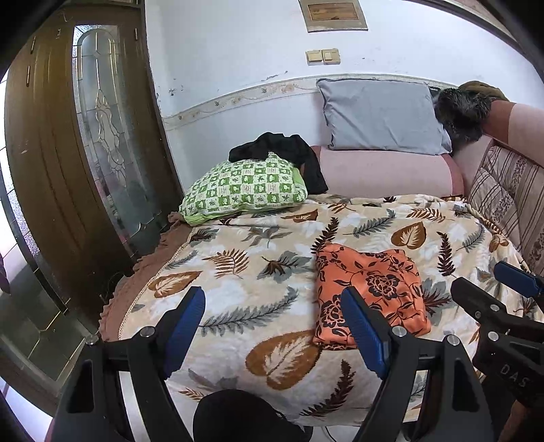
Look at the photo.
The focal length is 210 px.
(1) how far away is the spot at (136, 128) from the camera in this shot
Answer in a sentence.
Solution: In camera coordinates, the spot at (136, 128) has a depth of 92.5cm.
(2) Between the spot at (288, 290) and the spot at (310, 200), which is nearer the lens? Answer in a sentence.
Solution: Of the spot at (310, 200) and the spot at (288, 290), the lower depth value goes to the spot at (288, 290).
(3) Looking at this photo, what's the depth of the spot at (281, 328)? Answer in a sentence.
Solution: Judging by eye, the spot at (281, 328) is 39.5cm from the camera.
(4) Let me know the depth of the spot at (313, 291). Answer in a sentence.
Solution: Looking through the camera, the spot at (313, 291) is about 46.8cm away.
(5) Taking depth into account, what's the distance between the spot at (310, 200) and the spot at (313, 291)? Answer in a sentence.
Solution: The actual distance between the spot at (310, 200) and the spot at (313, 291) is close to 48.1cm.
